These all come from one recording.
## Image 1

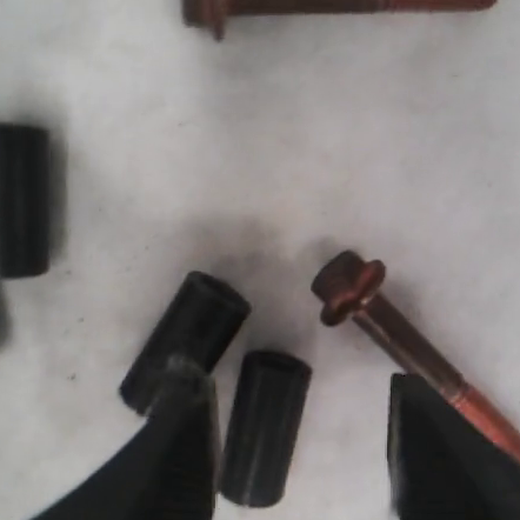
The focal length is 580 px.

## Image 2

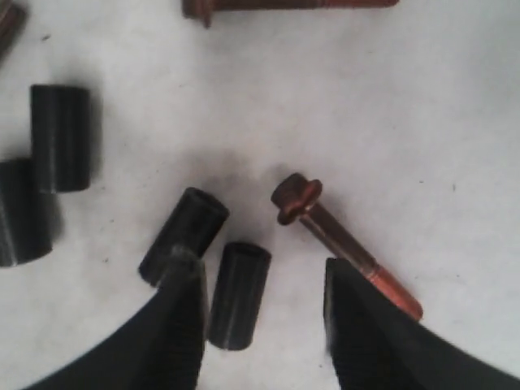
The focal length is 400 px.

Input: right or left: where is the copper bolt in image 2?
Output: right
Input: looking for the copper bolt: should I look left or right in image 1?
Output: right
